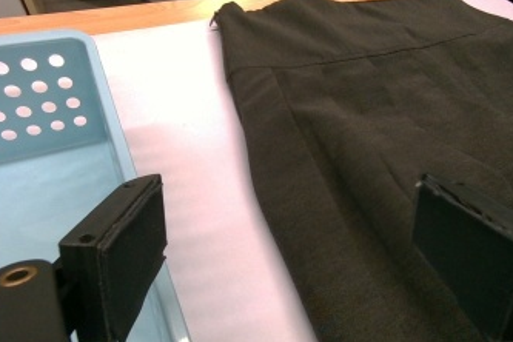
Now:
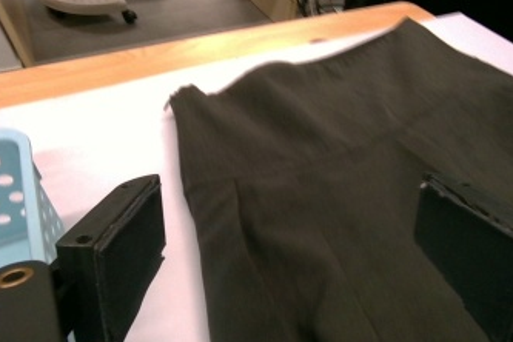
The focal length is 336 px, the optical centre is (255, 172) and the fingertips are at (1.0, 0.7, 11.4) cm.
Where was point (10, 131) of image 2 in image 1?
[77, 32]
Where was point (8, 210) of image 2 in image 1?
[65, 116]
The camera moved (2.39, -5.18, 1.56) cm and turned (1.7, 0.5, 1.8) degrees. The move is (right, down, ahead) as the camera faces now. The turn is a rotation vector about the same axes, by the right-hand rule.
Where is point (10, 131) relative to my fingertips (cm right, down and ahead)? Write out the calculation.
In image 1: (77, 32)
Lens distortion: small
With the camera's turn undone = (77, 32) rotated by (-1.7, -0.5, -1.8) degrees = (71, 49)
Disparity in y = 49 - 131 = -82 px
Pixels from centre = 49 - 172 = -123 px
Depth = (focal length * move down - pixels from centre * move ahead) / disparity = (336 * (-5.18) - (-123) * 1.56) / (-82) = (-1740.48 - (-191.88)) / (-82) = -1548.6 / (-82) = 18.9 cm
Right of the camera ≈ -14.0 cm
Down from the camera ≈ -2.3 cm
From the fingertips = (right, down, depth) - fingertips = (-14.0, -2.3, 18.9) - (1.0, 0.7, 11.4) = (-15.0, -3.0, 7.5) cm
Between the fingers? no
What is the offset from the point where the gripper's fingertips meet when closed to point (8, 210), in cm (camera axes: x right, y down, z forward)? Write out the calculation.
In image 1: (65, 116)
Lens distortion: small
With the camera's turn undone = (65, 116) rotated by (-1.7, -0.5, -1.8) degrees = (60, 132)
Disparity in y = 132 - 210 = -78 px
Pixels from centre = 132 - 172 = -40 px
Depth = (focal length * move down - pixels from centre * move ahead) / disparity = (336 * (-5.18) - (-40) * 1.56) / (-78) = (-1740.48 - (-62.4)) / (-78) = -1678.08 / (-78) = 21.5 cm
Right of the camera ≈ -16.0 cm
Down from the camera ≈ 2.4 cm
From the fingertips = (right, down, depth) - fingertips = (-16.0, 2.4, 21.5) - (1.0, 0.7, 11.4) = (-17.0, 1.7, 10.1) cm
Between the fingers? no
